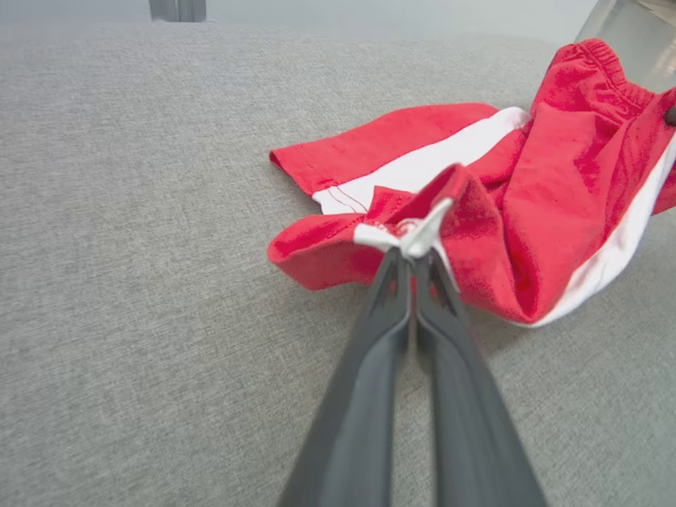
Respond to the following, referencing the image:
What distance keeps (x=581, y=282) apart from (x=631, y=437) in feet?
0.273

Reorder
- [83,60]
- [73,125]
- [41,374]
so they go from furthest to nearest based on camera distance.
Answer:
[83,60]
[73,125]
[41,374]

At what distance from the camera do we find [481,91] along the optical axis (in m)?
0.342

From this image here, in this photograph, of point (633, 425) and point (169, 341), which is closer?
point (169, 341)

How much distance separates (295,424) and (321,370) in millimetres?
22

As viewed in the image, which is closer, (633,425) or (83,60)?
(633,425)

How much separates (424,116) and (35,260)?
20.6 centimetres

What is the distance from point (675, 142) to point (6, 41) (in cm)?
42.5

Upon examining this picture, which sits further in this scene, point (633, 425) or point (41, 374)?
point (633, 425)

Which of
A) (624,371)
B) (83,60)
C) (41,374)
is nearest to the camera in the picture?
(41,374)

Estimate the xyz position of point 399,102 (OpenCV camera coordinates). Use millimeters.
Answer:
(48, -119, 296)

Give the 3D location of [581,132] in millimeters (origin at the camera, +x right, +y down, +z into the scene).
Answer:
(164, -82, 237)

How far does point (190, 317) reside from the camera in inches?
6.37

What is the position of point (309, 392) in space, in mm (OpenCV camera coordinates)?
(-10, 53, 154)

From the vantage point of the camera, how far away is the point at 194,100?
248 millimetres

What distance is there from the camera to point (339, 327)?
0.170 metres

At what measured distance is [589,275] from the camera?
17.2cm

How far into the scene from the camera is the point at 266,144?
9.11 inches

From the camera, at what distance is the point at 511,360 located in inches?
7.04

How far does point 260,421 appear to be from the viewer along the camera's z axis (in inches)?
5.72

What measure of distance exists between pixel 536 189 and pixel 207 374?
0.174 meters

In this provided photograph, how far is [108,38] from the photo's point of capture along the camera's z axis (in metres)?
0.289

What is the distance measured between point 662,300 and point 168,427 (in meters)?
0.289
